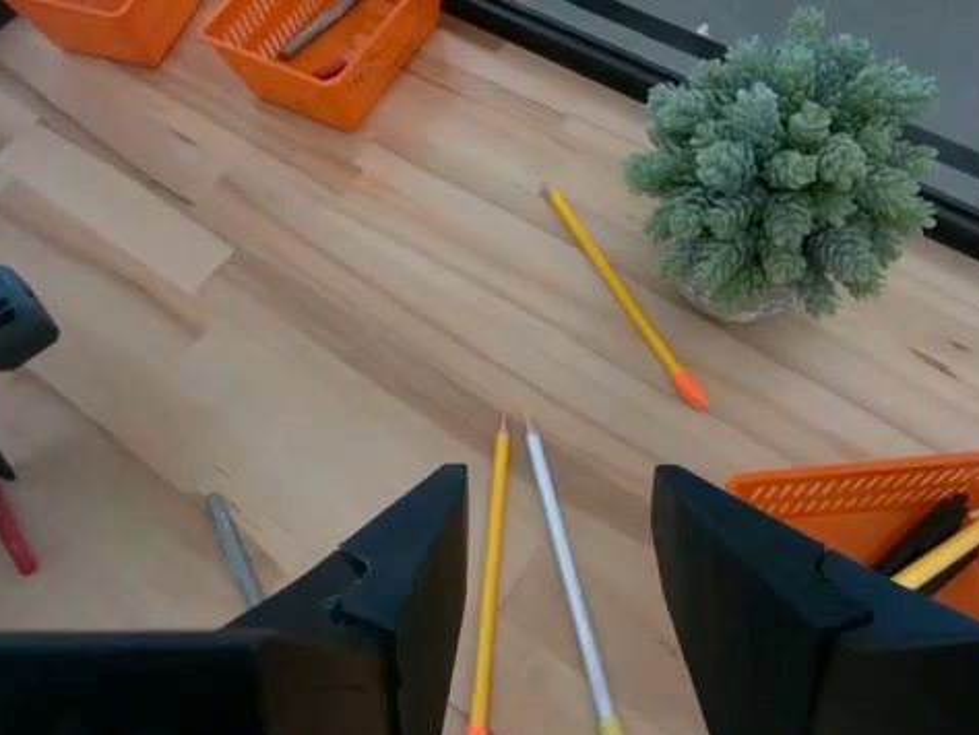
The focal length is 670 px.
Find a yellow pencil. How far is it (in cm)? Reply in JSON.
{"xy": [690, 393], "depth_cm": 38.0}
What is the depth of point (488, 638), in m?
0.335
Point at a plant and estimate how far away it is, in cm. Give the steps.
Location: (783, 168)
Opposite edges: (639, 153), (932, 167)
Size in the image = sqrt((932 - 639)**2 + (167 - 153)**2) = 293 px
Real size ~ 13.7 cm
Depth = focal length * real size / size in the image = 670 * 13.7 / 293 = 31.3 cm
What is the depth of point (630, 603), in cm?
34.1
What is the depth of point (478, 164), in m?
0.459
